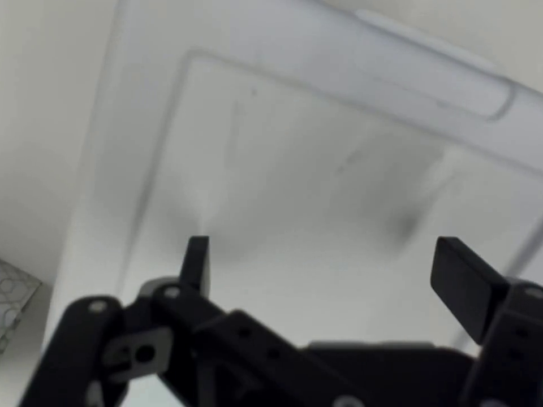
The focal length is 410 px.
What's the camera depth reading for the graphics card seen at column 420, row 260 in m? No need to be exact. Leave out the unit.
Not in this picture
Where in the image do you see the lid, and how far from the camera (in m)?
column 301, row 169, 0.15 meters
